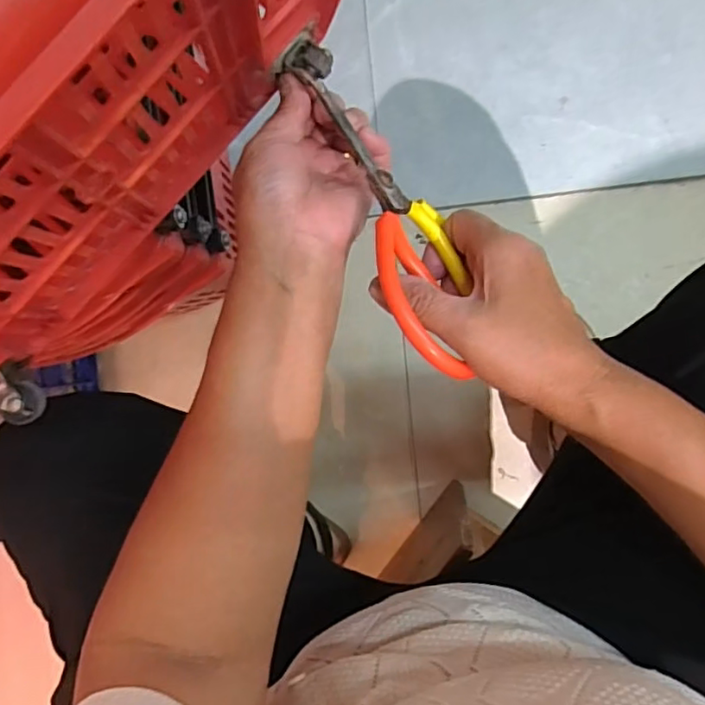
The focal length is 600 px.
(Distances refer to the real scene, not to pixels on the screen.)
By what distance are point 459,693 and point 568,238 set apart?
637mm

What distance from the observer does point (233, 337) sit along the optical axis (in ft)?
1.038

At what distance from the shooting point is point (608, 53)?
77.5cm

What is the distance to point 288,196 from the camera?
31.6cm

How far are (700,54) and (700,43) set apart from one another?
0.014 m

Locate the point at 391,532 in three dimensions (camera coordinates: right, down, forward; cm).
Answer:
(5.3, 24.4, 81.1)

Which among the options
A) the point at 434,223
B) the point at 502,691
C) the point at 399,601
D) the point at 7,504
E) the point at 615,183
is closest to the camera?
the point at 502,691

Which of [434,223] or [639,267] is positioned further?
[639,267]

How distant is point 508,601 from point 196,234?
32.4cm

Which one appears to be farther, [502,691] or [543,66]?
[543,66]

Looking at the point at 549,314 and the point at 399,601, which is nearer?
the point at 549,314

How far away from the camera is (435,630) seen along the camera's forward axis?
34.4 cm

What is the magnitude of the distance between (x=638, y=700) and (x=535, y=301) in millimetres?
176

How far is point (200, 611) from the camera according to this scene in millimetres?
291

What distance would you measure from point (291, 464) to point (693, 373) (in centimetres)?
23.2

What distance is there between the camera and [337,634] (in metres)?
0.386

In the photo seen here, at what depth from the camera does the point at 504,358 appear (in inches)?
11.28

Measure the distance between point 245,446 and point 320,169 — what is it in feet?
0.575

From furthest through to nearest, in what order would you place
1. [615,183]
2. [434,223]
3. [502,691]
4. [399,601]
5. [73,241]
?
[615,183] → [399,601] → [434,223] → [73,241] → [502,691]

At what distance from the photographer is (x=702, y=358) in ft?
1.110

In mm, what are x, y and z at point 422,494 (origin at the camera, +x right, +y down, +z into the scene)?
(95, 192, 810)

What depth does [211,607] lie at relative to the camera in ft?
0.961

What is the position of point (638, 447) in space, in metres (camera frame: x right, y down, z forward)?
(0.135, 0.045, 0.283)
